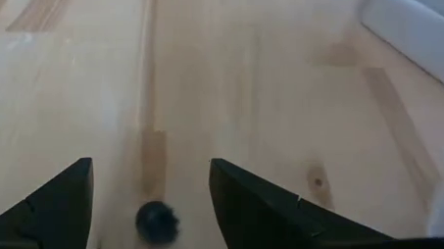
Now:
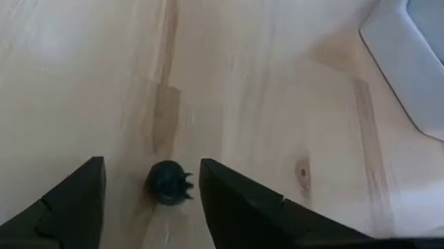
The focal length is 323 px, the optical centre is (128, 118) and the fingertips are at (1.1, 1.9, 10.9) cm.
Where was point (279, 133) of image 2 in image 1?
[282, 146]
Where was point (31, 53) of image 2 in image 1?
[31, 131]
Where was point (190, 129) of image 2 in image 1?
[180, 164]
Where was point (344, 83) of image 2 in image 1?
[355, 77]
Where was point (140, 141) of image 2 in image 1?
[130, 183]
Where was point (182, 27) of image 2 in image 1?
[160, 70]
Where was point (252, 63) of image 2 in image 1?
[240, 84]
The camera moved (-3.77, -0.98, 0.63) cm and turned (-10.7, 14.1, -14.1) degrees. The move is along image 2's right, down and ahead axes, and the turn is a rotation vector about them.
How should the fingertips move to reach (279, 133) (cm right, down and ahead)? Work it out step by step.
In image 1: (282, 146)
Lens distortion: small
Corrected for the turn = (282, 146) rotated by (10.7, -14.1, 14.1) degrees = (190, 110)
Parallax in x = 190 − 279 = -89 px
Pixels from centre = 190 − 128 = 62 px
Depth = (focal length × move right − pixels from centre × move ahead) ÷ parallax = (323 × (-3.77) − 62 × 0.63) ÷ (-89) = (-1217.71 − 39.06) ÷ (-89) = -1256.77 ÷ (-89) = 14.1 cm
Right of the camera = (x − centre x) × depth ÷ focal length = (279 − 128) × 14.1 ÷ 323 = 6.6 cm
Down from the camera = (y − centre y) × depth ÷ focal length = (133 − 118) × 14.1 ÷ 323 = 0.7 cm
From the fingertips = (right, down, depth) − fingertips = (6.6, 0.7, 14.1) − (1.1, 1.9, 10.9) = (5.5, -1.2, 3.2) cm
Would closing now pinch that exact spot? no
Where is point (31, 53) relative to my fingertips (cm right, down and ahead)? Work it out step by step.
In image 1: (31, 131)
Lens distortion: small
Corrected for the turn = (31, 131) rotated by (10.7, -14.1, 14.1) degrees = (-59, 30)
Parallax in x = -59 − 31 = -90 px
Pixels from centre = -59 − 128 = -187 px
Depth = (focal length × move right − pixels from centre × move ahead) ÷ parallax = (323 × (-3.77) − (-187) × 0.63) ÷ (-90) = (-1217.71 − (-117.81)) ÷ (-90) = -1099.9 ÷ (-90) = 12.2 cm
Right of the camera = (x − centre x) × depth ÷ focal length = (31 − 128) × 12.2 ÷ 323 = -3.7 cm
Down from the camera = (y − centre y) × depth ÷ focal length = (53 − 118) × 12.2 ÷ 323 = -2.5 cm
From the fingertips = (right, down, depth) − fingertips = (-3.7, -2.5, 12.2) − (1.1, 1.9, 10.9) = (-4.8, -4.4, 1.3) cm
Would closing now pinch that exact spot? no
